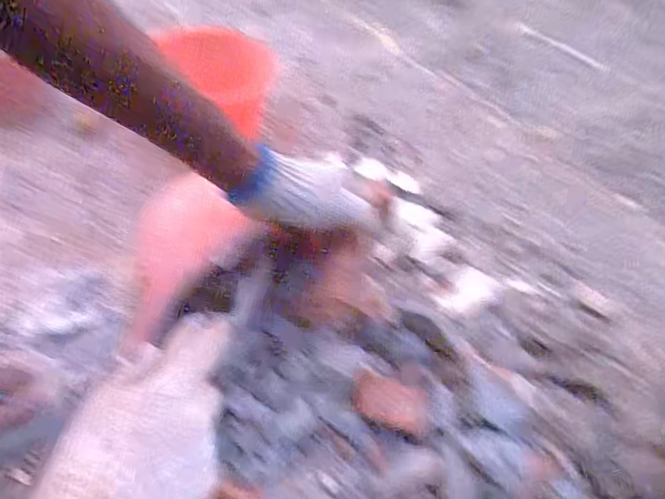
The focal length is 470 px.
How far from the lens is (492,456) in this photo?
17.72 inches

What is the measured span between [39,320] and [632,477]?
2.208ft

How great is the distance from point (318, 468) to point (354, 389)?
0.279 feet

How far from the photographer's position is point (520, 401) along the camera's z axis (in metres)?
0.47

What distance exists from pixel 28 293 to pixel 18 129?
1.056 feet

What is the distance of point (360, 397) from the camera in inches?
19.35

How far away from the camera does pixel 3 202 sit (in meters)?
0.69

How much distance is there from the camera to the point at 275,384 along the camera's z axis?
1.611 ft

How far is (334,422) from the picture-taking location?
48.0 centimetres

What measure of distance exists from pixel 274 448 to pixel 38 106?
2.288ft

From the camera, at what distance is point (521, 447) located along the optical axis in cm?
44.9

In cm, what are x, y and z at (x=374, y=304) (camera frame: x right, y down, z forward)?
(4.9, 6.5, 55.4)

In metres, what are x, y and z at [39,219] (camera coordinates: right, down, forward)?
(-0.430, -0.044, 0.690)

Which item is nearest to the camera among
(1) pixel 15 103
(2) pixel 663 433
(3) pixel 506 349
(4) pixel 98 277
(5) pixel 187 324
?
(5) pixel 187 324

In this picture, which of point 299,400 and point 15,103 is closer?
point 299,400

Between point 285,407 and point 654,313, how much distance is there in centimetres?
55.9

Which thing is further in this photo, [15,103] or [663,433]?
[15,103]

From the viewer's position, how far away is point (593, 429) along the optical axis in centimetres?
46.7

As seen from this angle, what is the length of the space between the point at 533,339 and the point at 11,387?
0.59m

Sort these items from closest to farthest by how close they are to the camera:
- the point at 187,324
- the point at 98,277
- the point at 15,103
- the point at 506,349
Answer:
the point at 187,324, the point at 506,349, the point at 98,277, the point at 15,103

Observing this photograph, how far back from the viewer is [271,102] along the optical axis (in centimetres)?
84.8

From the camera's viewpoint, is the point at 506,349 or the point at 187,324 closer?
the point at 187,324

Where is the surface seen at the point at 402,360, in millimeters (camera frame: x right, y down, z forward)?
(77, 120, 511)
